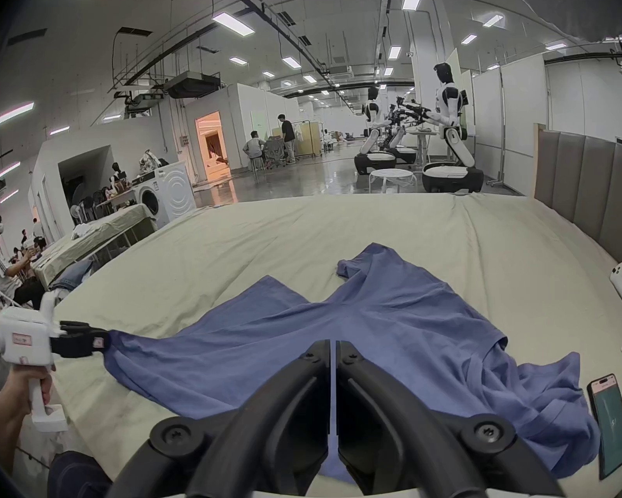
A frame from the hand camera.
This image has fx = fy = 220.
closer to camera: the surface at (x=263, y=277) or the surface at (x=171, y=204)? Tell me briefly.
It looks like the surface at (x=263, y=277) is nearer.

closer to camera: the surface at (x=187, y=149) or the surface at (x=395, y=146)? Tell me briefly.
It looks like the surface at (x=395, y=146) is nearer.

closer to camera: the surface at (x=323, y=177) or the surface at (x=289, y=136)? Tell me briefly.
It looks like the surface at (x=323, y=177) is nearer.

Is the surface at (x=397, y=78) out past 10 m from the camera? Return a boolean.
false

